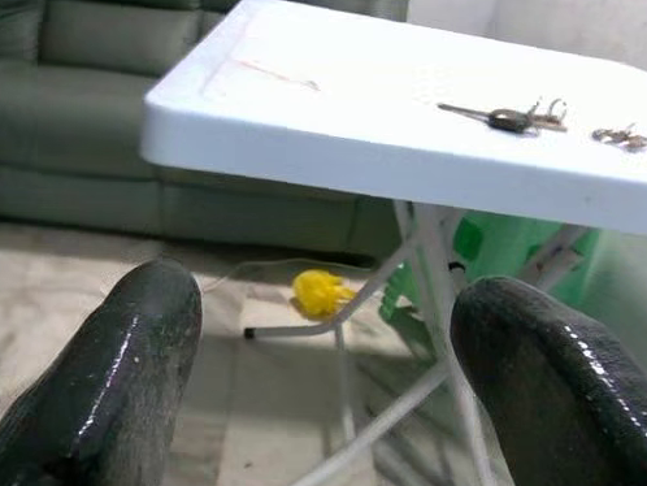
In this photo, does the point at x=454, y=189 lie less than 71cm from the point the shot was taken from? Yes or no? Yes.
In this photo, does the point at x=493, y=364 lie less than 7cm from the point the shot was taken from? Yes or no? No.
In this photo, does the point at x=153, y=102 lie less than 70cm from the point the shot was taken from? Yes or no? Yes.
